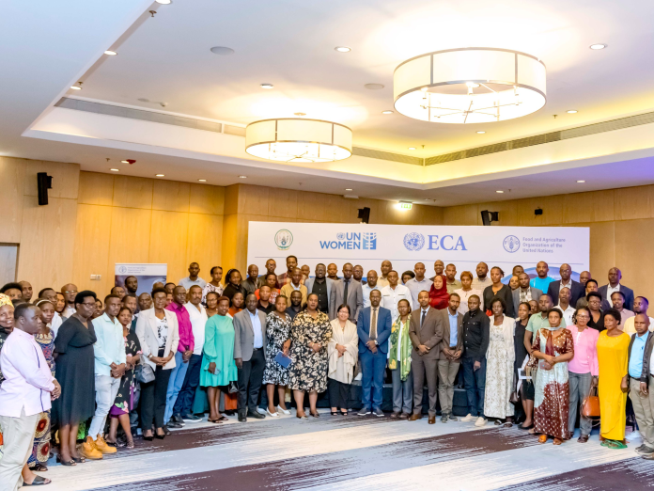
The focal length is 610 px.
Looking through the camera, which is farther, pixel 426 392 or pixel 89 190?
pixel 89 190

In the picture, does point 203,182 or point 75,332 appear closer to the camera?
point 75,332

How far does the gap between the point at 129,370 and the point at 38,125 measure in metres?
4.54

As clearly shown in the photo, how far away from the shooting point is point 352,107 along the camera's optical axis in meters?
9.55

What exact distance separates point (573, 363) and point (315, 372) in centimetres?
329

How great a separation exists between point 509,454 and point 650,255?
6.52 m

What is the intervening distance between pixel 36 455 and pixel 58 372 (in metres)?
0.74

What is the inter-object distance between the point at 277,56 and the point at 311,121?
140cm

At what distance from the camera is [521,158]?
10954 mm

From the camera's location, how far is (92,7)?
453cm

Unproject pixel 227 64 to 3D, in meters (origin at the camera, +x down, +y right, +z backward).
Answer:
(-2.28, -1.24, -7.73)

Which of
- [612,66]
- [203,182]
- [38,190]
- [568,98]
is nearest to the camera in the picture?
[612,66]

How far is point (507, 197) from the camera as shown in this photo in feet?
43.7

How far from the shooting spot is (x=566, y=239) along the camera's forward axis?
35.7 ft

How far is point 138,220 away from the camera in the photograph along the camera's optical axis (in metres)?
12.3

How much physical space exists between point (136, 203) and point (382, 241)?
5.03m

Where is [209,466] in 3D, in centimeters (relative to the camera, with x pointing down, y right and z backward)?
(212, -113, -593)

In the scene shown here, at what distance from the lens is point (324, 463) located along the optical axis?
603 cm

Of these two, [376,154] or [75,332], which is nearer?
[75,332]

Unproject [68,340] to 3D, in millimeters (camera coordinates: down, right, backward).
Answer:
(878, -2376, -5736)

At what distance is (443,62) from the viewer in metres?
6.03

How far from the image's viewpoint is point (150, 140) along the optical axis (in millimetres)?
10022

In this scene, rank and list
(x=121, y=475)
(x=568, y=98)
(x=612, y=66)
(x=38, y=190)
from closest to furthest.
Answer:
(x=121, y=475) → (x=612, y=66) → (x=568, y=98) → (x=38, y=190)
